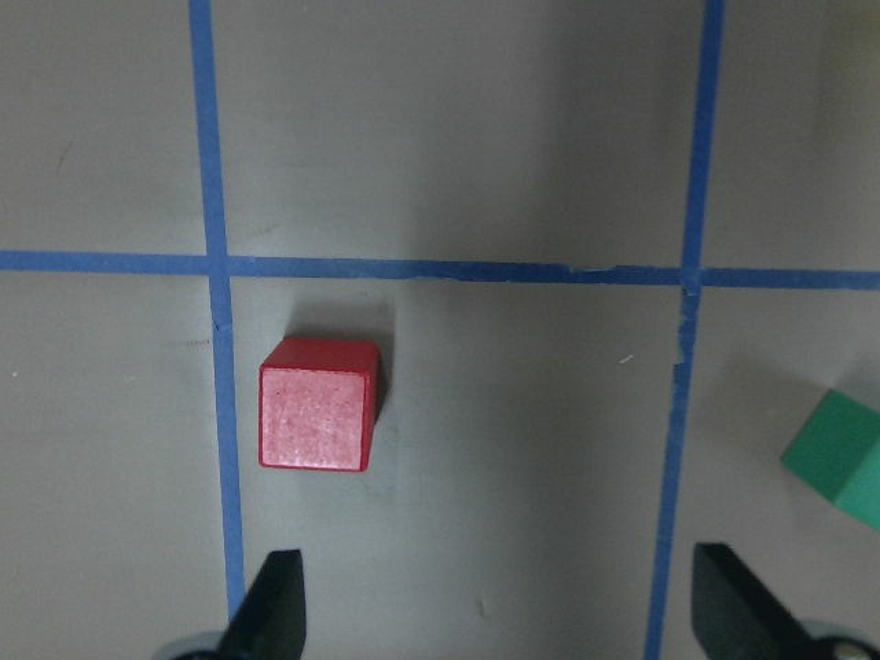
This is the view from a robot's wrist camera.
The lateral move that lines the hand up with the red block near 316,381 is 7 cm left.
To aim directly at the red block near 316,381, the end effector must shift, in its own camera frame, up.
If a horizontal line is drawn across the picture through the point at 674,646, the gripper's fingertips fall above it.
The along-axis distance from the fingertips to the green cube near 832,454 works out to 16 cm.
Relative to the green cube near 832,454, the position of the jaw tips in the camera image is lower.
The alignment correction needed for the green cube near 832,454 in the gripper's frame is 18 cm right and 2 cm down.
